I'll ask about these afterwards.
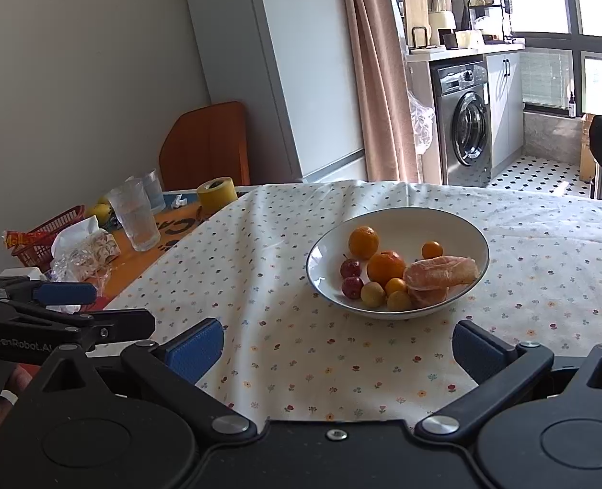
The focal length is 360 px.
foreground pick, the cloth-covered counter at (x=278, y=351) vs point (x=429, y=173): The cloth-covered counter at (x=278, y=351).
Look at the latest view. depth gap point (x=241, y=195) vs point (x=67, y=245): 0.18 meters.
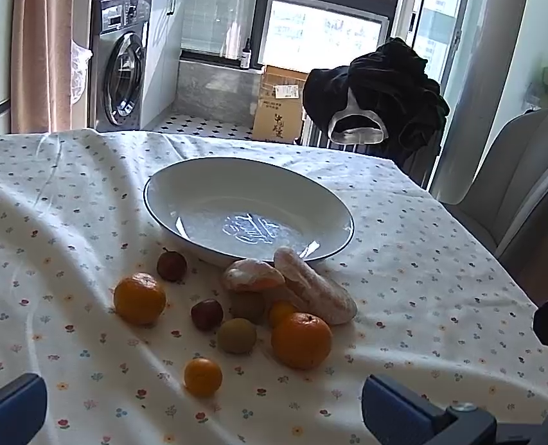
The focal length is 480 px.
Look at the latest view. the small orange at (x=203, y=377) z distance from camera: 0.30 meters.
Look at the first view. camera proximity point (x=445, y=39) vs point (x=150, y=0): Point (x=150, y=0).
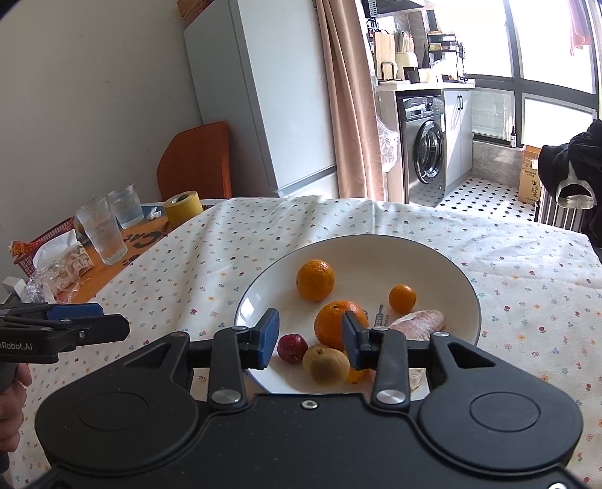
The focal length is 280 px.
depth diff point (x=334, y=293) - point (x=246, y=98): -0.62 meters.
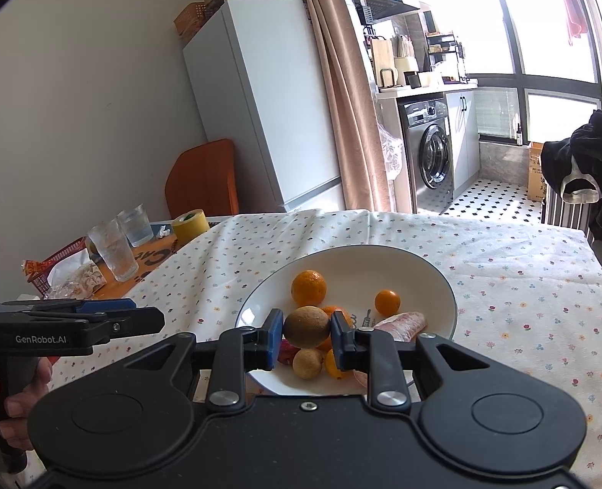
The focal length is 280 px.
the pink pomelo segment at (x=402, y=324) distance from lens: 0.23 meters.
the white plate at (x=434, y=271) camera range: 0.26 meters.
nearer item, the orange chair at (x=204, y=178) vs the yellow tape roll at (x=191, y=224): The yellow tape roll.
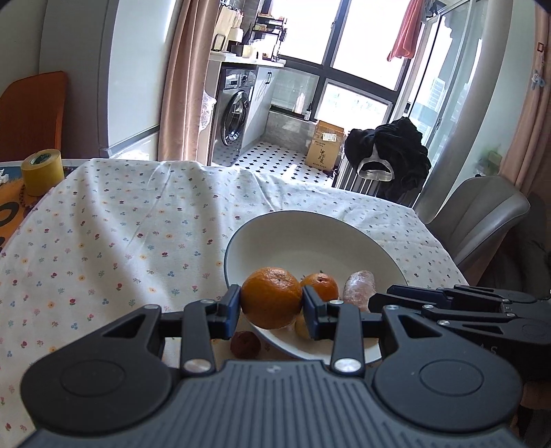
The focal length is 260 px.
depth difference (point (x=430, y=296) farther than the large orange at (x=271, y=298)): 0.05 meters.
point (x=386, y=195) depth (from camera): 1.17 meters.
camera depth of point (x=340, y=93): 2.40 meters.
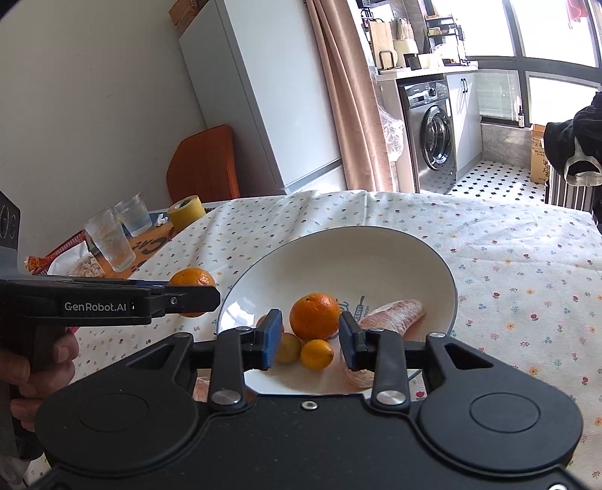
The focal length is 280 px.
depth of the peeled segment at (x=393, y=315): 0.21 meters.
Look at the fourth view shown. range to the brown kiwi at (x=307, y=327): 0.13 meters.
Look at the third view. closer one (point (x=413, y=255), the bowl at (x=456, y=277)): The bowl at (x=456, y=277).
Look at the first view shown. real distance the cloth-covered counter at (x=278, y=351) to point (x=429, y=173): 1.55 meters.
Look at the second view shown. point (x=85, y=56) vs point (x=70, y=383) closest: Point (x=70, y=383).
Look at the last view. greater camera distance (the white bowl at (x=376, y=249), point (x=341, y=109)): Point (x=341, y=109).
